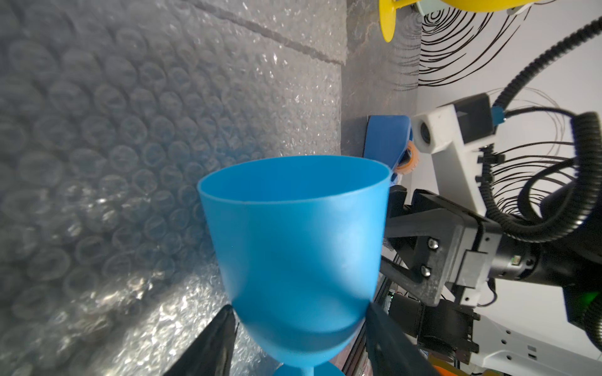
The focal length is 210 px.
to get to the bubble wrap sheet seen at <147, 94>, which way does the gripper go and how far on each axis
60 mm left, 82 mm up, 28 mm forward
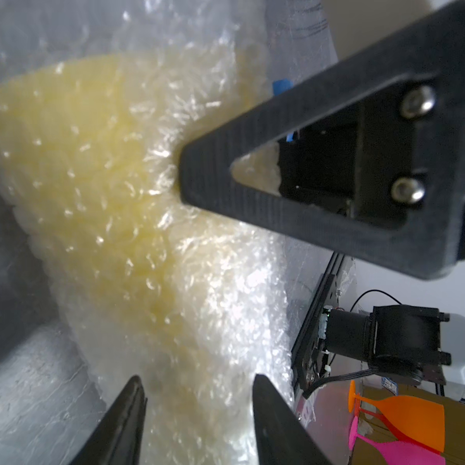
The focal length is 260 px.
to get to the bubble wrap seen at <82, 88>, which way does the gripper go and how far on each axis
28 mm left, 89 mm up, 8 mm forward
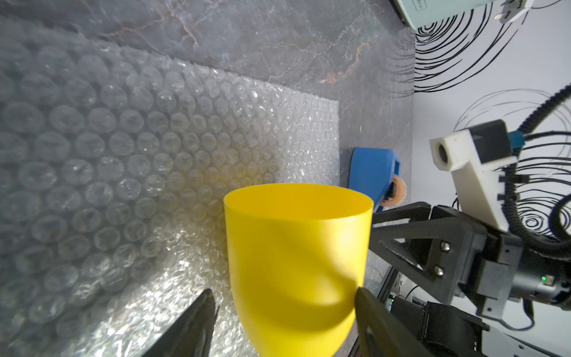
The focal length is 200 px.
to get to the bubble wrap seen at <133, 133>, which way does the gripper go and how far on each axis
69 mm left, 65 mm up, 29 mm forward
